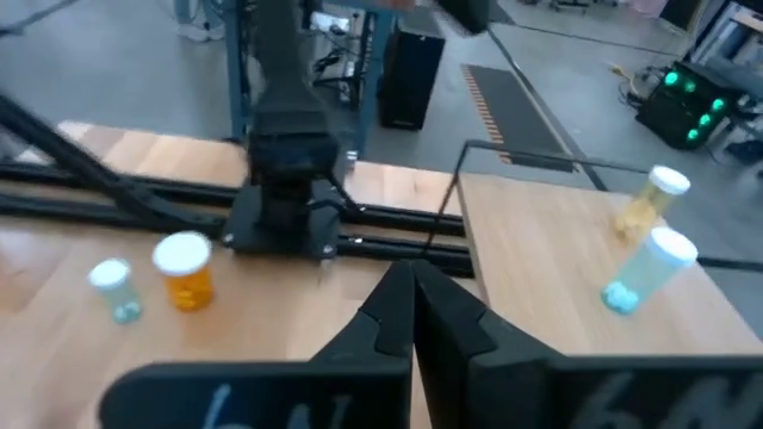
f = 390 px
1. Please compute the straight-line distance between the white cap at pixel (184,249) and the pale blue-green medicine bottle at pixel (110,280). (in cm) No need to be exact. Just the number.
6
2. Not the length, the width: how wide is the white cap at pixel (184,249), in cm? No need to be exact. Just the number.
5
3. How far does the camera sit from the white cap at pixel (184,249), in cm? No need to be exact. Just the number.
34
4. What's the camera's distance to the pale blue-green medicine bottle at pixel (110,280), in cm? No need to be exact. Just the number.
31
